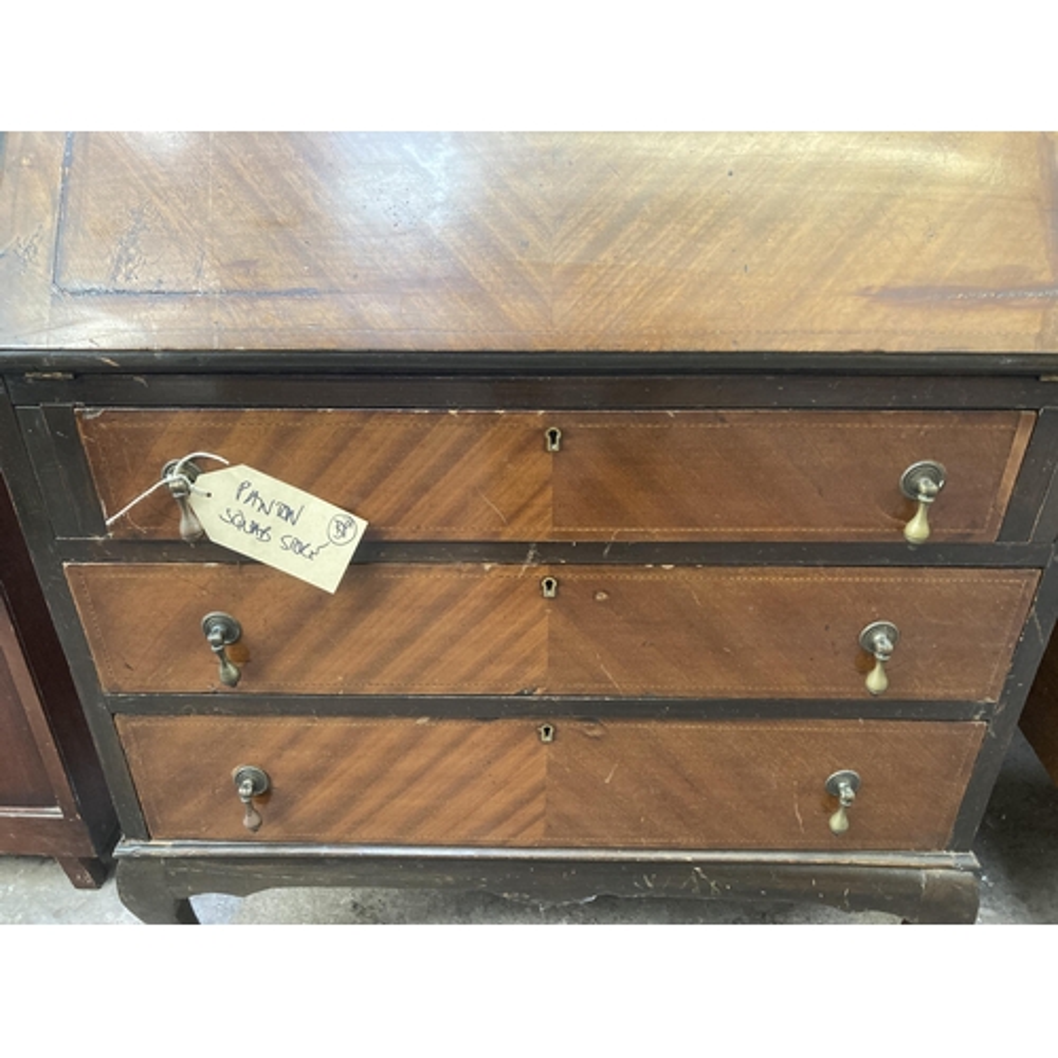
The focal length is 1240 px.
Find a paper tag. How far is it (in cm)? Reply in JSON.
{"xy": [278, 523], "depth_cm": 86.5}
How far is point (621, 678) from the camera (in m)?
0.938
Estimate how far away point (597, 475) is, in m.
0.858
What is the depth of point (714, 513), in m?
0.868
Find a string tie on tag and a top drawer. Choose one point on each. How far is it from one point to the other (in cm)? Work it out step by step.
String tie on tag: at (170, 479), depth ~ 84.1 cm
Top drawer: at (587, 468), depth ~ 85.6 cm
Difference across the image ~ 28.3 cm
Depth difference = 85.6 - 84.1 = 1.5 cm
Distance = sqrt(difference across the image**2 + depth difference**2) = sqrt(28.3**2 + 1.5**2) = 28.3 cm
